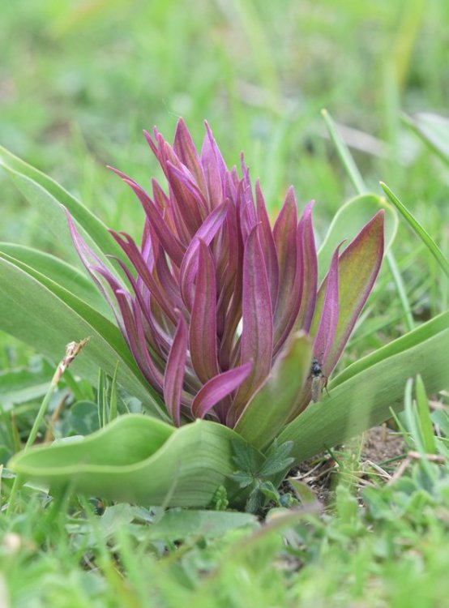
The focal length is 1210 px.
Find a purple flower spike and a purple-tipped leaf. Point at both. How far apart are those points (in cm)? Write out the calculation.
Purple flower spike: pixel (229, 288), depth ≈ 26.0 cm
Purple-tipped leaf: pixel (254, 322), depth ≈ 25.0 cm
Gap across the image ≈ 0.9 cm
Depth gap = 26.0 − 25.0 = 1.0 cm
Straight-line distance = √(gap across the image² + depth gap²) = √(0.9² + 1.0²) = 1.3 cm
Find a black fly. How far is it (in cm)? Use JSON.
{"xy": [317, 380], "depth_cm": 25.3}
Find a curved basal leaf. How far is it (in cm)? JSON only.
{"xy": [139, 463], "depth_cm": 22.0}
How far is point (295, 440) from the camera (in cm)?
25.9
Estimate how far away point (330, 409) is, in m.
0.255
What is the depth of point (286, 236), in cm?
26.3
